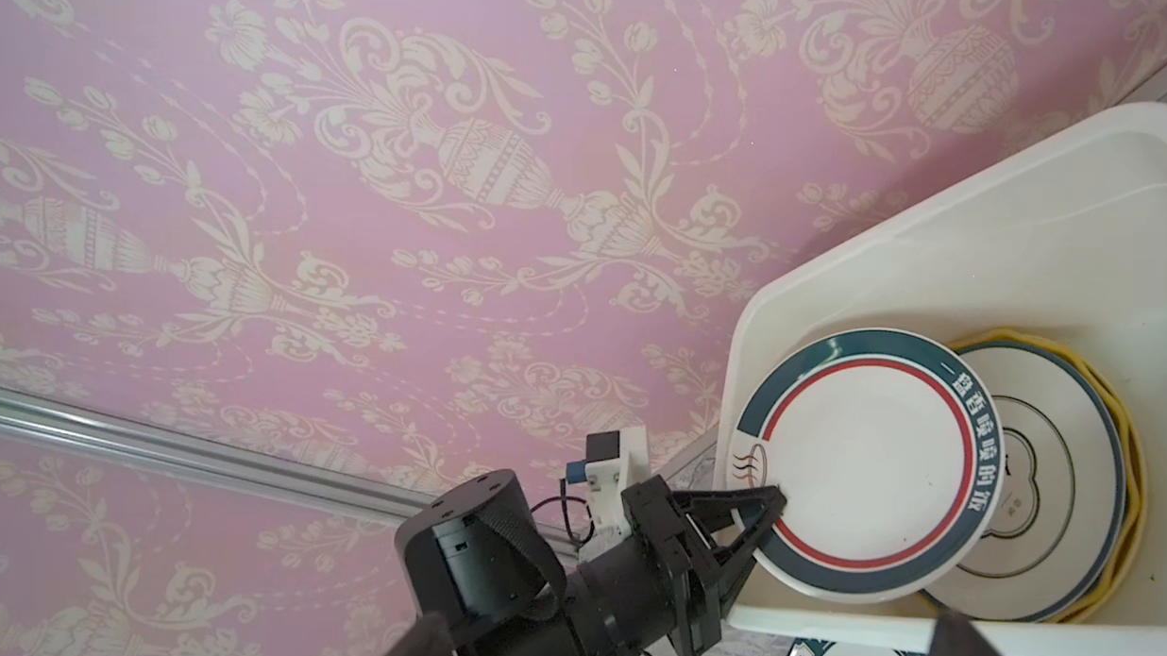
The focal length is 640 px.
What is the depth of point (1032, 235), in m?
0.38
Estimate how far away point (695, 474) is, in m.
0.81
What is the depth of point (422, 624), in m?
0.09
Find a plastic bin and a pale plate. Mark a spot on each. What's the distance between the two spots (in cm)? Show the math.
Plastic bin: at (1091, 246), depth: about 37.8 cm
Pale plate: at (865, 428), depth: about 42.6 cm
Gap in the image plane: about 16.3 cm
Depth gap = 42.6 - 37.8 = 4.8 cm
Distance = sqrt(gap in the image plane^2 + depth gap^2) = sqrt(16.3^2 + 4.8^2) = 17.0 cm
